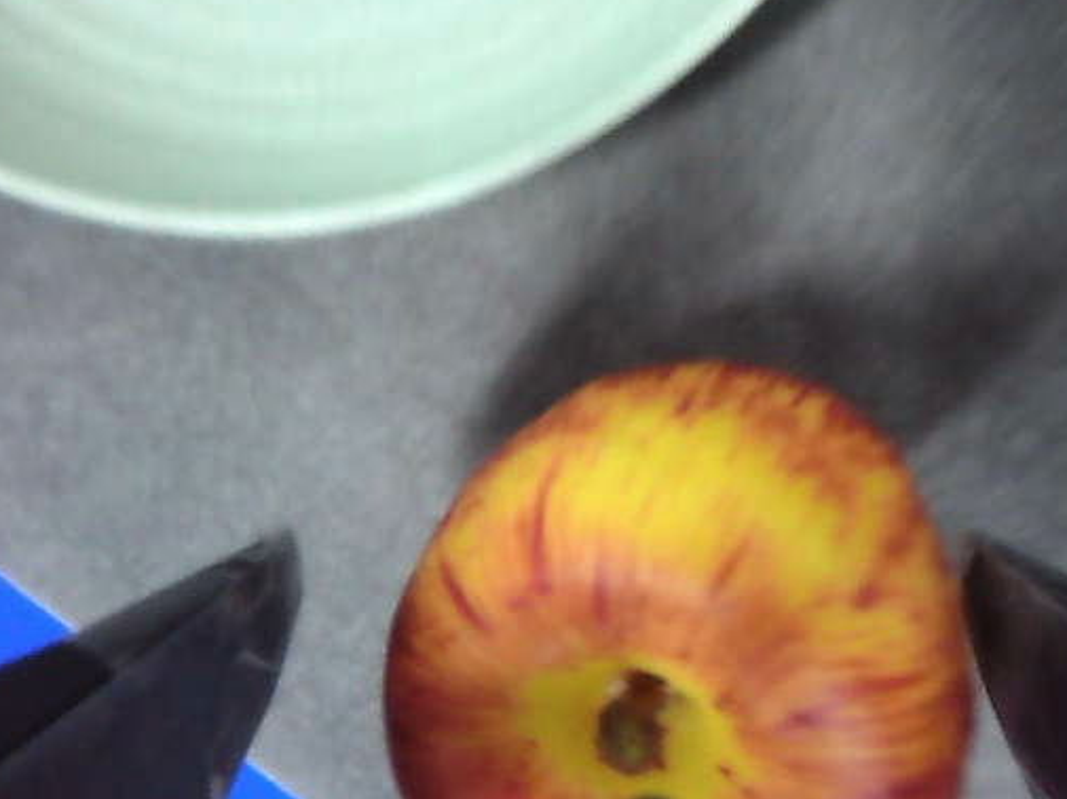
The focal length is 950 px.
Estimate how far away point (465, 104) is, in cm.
13.8
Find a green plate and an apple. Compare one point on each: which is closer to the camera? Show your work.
Green plate: pixel (193, 49), depth ≈ 15.0 cm
Apple: pixel (683, 603), depth ≈ 9.6 cm
Compare the depths: 9.6 < 15.0
Closer to the camera: apple
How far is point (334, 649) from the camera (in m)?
0.177
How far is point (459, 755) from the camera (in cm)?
10.6
